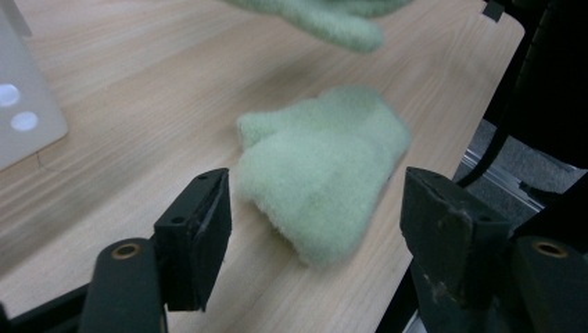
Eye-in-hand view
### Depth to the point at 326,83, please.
Its depth is about 8.5 inches.

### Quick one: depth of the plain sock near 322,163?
Roughly 5.7 inches from the viewpoint.

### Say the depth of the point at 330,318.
It's 5.2 inches away.

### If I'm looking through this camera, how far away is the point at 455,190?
Roughly 3.2 inches.

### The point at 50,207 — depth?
The camera is 5.1 inches from the point at 50,207.

